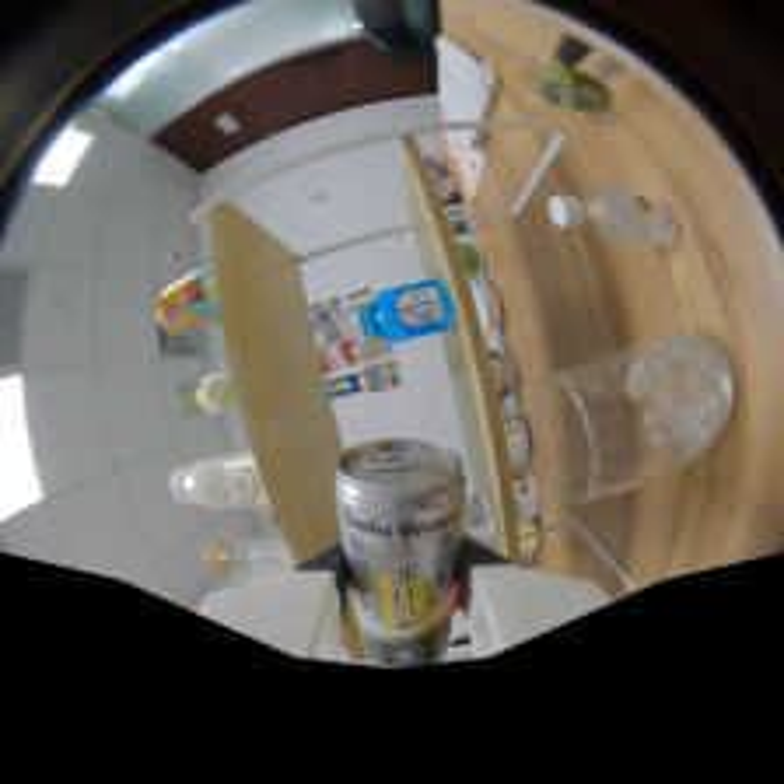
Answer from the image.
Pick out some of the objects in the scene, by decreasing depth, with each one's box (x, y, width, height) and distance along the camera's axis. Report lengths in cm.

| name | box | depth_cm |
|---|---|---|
| green jar | [455, 234, 31, 39] | 58.8 |
| white plastic bottle | [168, 452, 102, 56] | 23.4 |
| colorful snack can | [158, 262, 59, 74] | 22.0 |
| blue bottle | [360, 280, 95, 63] | 20.2 |

